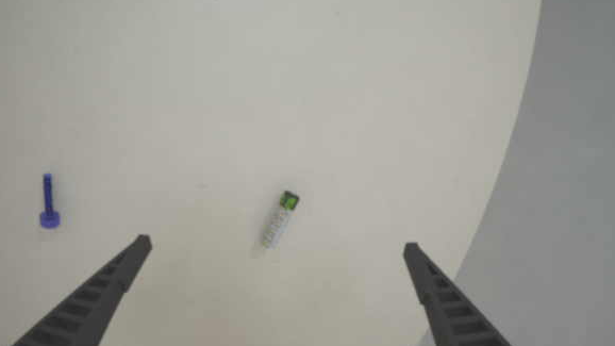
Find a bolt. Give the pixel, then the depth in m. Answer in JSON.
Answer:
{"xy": [49, 214], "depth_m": 0.215}

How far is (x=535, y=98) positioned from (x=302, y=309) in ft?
1.910

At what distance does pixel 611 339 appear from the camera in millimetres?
319

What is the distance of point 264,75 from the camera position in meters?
0.238

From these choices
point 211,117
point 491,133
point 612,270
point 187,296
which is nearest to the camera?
point 211,117

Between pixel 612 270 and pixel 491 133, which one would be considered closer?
pixel 491 133

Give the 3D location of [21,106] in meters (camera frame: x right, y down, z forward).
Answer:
(-0.225, -0.053, 0.191)

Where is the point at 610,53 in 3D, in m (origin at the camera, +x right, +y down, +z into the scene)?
(0.515, -0.203, 0.375)

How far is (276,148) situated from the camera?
10.27 inches

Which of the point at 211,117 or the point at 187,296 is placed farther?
the point at 187,296

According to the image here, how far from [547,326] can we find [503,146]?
0.390 meters

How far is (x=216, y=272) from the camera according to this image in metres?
0.288

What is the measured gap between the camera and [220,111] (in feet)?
0.785

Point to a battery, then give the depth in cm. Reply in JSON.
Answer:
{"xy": [279, 219], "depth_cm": 26.9}

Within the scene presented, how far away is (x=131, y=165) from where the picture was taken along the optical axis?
234 millimetres

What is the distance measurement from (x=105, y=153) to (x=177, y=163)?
0.193ft

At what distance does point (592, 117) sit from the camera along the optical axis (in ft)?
1.376

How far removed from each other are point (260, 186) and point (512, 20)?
0.985 feet

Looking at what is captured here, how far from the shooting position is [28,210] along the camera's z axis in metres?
0.219
